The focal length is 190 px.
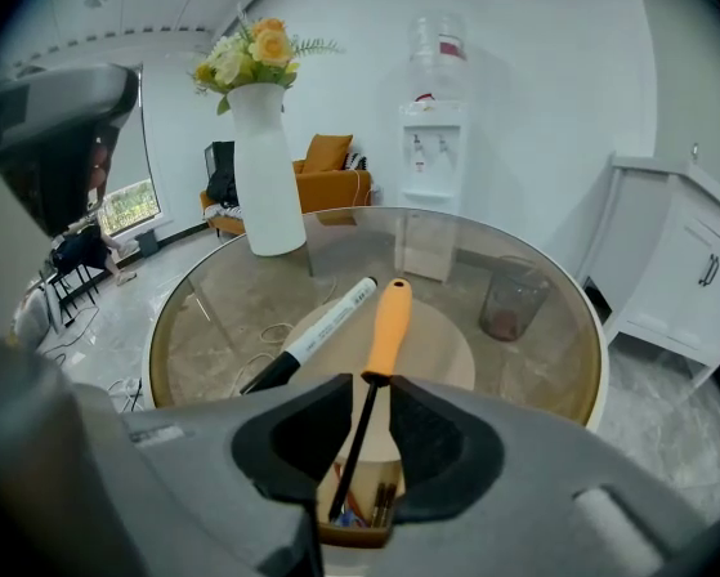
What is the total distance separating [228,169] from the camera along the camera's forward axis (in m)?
1.528

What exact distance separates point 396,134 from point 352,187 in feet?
1.409

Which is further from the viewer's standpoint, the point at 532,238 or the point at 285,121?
the point at 285,121

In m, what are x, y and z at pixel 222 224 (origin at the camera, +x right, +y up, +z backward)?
(-1.249, 0.557, -1.509)

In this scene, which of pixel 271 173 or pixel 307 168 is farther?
pixel 307 168

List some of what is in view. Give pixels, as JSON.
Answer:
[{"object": "screwdriver", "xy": [388, 322]}, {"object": "marker", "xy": [327, 325]}, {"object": "drawer", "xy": [358, 515]}]

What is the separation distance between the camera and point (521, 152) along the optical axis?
644 mm

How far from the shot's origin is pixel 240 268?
27.8cm

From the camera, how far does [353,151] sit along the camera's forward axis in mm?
1181

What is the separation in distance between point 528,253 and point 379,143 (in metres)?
1.175

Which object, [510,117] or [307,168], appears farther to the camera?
[307,168]

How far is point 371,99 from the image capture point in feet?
2.993

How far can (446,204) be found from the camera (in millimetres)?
756

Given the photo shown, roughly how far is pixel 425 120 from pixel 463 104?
0.539 feet

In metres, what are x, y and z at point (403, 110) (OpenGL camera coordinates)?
(0.178, 0.765, -0.632)

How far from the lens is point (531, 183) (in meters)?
0.688

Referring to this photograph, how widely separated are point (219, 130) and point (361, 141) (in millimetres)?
2400

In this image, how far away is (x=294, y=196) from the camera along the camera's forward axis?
26.3 cm
